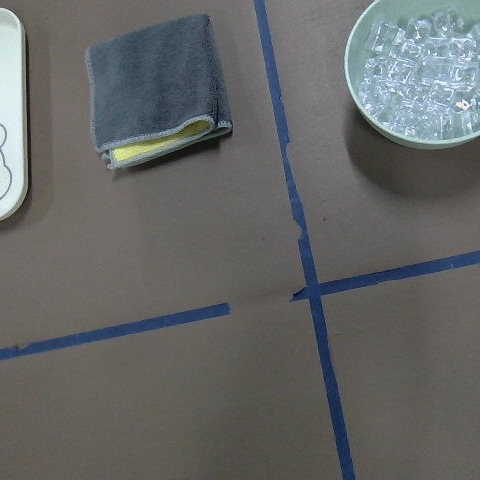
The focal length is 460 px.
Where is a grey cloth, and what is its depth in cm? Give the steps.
Location: (155, 75)
Edges: (91, 107), (222, 75)
Size in pixels = √((222 − 91)² + (107 − 75)²) = 135 px
True size ≈ 12.5 cm
Depth = focal length × true size ÷ size in pixels = 460 × 12.5 ÷ 135 = 42.6 cm
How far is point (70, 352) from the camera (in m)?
0.400
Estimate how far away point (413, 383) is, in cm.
35.7
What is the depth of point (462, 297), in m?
0.363
